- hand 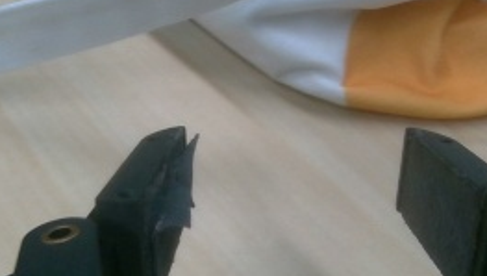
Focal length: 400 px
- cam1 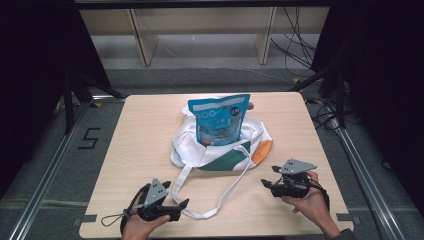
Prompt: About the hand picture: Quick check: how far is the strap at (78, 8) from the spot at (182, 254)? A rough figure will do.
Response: 9 cm

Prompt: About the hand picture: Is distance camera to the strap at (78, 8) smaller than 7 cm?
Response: no

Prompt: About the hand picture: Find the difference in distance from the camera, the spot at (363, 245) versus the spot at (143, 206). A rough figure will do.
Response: 8 cm

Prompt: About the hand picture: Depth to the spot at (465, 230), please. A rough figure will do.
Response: 7 cm

